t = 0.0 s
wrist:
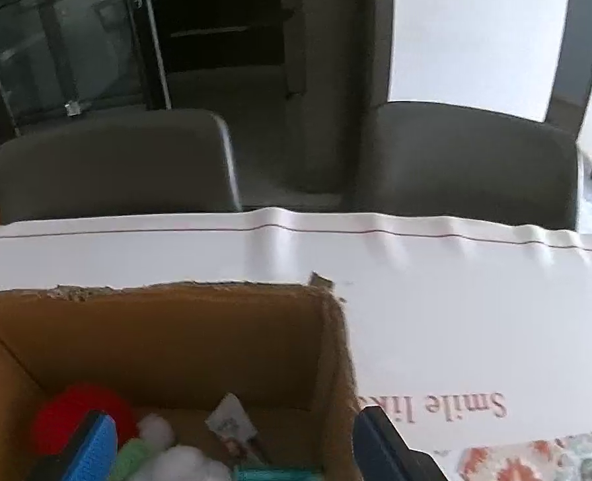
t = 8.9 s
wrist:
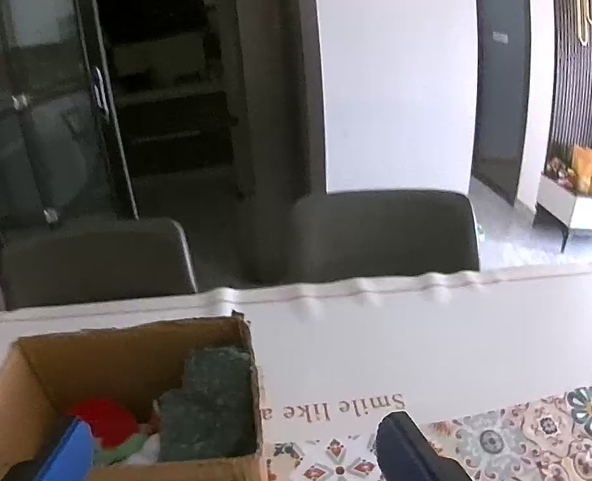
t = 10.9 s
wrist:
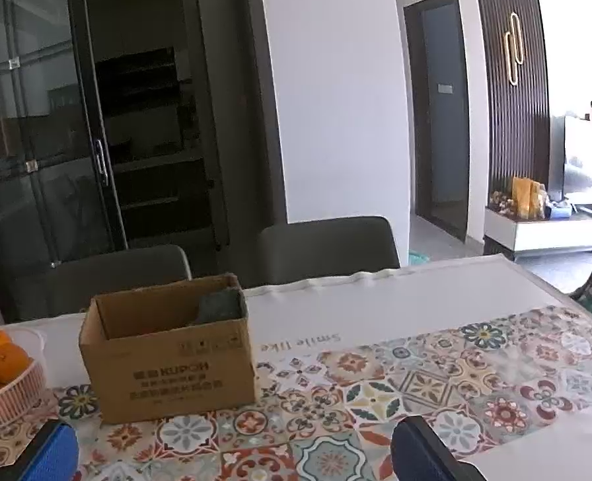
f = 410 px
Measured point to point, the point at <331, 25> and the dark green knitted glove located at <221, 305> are 143.3cm apart.
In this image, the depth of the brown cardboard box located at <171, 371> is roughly 50.6cm.
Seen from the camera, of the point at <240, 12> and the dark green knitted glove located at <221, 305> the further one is the point at <240, 12>.
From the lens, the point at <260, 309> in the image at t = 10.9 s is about 84.5cm away.
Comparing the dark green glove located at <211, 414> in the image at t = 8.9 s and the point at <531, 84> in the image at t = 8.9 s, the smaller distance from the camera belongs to the dark green glove located at <211, 414> in the image at t = 8.9 s.
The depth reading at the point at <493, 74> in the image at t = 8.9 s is 304.4cm.
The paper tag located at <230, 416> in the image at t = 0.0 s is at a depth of 26.8cm.
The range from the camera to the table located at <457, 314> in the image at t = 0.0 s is 39.1cm.
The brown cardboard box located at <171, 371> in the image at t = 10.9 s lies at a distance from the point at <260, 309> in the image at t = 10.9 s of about 35.2cm.
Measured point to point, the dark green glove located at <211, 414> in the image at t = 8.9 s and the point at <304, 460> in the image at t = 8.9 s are 13.3cm apart.
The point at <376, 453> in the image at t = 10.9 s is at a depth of 46.2cm.
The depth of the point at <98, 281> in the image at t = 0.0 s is 41.8cm.
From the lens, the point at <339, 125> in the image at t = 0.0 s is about 155.5cm away.
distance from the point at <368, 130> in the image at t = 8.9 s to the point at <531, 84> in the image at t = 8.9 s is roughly 187.0cm
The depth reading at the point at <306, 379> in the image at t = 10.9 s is 61.7cm.
